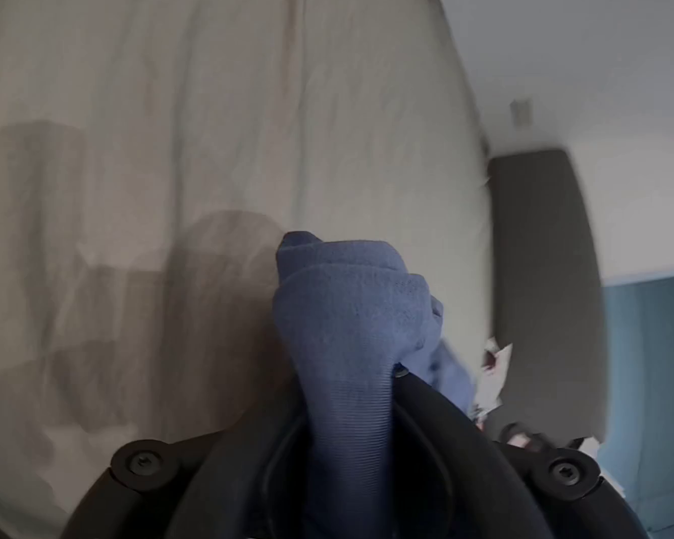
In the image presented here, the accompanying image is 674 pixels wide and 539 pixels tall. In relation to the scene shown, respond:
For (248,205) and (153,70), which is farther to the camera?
(248,205)

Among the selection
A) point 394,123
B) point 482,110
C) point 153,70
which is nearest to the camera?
point 153,70

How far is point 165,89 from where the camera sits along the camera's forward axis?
91 millimetres

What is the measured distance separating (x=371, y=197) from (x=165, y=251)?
0.19 m

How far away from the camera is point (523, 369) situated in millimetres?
919

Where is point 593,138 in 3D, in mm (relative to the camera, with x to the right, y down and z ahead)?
(1406, -667, 1026)

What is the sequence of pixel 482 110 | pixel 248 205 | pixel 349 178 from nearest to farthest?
pixel 248 205 < pixel 349 178 < pixel 482 110

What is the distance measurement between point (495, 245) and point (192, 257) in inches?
54.18

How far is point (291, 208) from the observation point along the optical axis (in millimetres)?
166

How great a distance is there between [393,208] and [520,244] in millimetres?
1162

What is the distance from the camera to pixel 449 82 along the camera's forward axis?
0.70 m

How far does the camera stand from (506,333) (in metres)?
1.02

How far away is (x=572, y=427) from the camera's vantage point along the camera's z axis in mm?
716

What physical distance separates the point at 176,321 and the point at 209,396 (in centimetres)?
4.0

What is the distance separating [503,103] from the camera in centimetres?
109.8

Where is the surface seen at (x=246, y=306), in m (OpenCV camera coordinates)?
(-0.046, 0.019, 0.141)

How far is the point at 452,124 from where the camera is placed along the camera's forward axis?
659 millimetres

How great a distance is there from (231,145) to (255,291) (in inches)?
2.94

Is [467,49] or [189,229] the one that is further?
[467,49]

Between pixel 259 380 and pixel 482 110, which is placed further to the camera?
pixel 482 110

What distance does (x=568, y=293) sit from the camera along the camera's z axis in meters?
0.94

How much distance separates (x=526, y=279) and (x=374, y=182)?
1.13m

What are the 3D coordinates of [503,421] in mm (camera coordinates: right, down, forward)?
(593, 597, 872)
